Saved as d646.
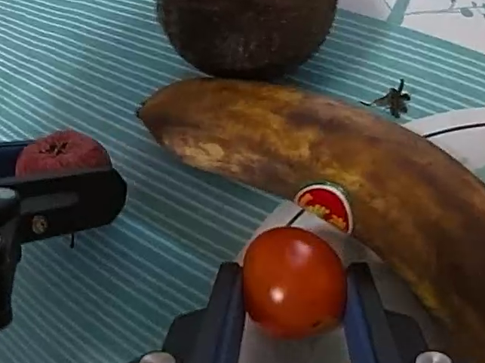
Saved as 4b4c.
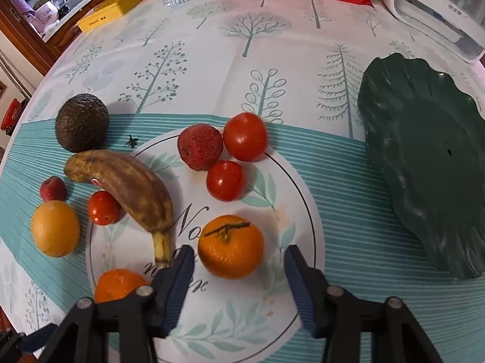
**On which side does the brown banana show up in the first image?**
right

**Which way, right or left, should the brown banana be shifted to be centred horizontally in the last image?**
right

